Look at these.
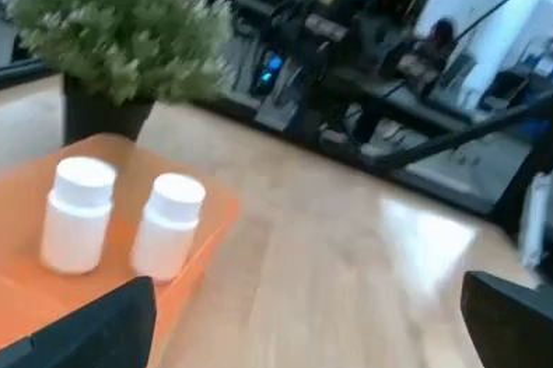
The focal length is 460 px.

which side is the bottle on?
left
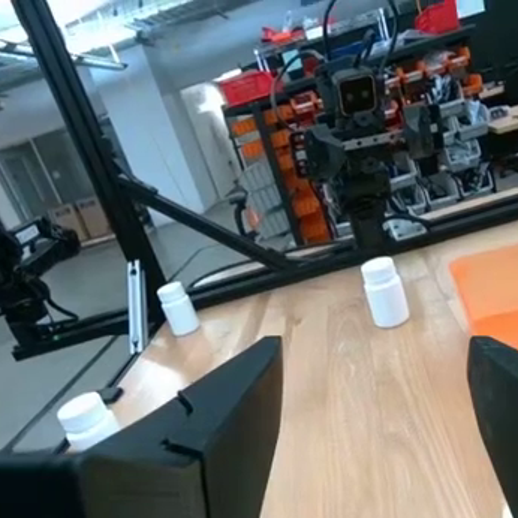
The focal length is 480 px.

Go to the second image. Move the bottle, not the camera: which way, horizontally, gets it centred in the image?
left
